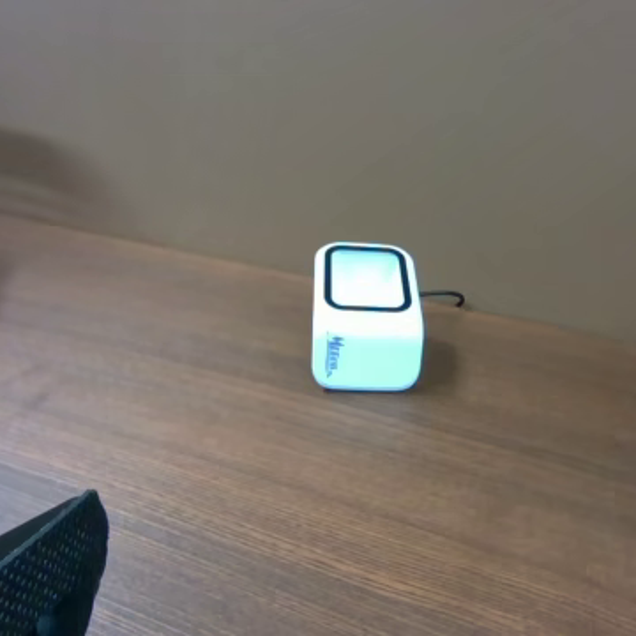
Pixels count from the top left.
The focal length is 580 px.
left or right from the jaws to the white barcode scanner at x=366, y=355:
Left
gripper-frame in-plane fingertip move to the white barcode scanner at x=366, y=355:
Left 16mm / down 148mm
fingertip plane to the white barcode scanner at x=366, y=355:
333mm
